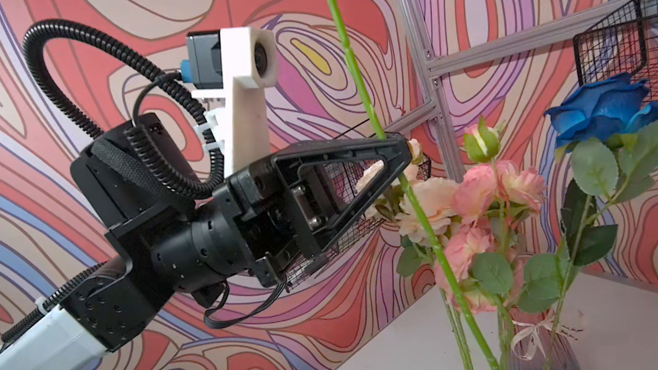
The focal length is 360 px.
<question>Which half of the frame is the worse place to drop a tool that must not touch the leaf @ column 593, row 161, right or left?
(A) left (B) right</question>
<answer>B</answer>
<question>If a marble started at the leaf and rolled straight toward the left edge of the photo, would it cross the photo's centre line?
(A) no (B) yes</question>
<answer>B</answer>
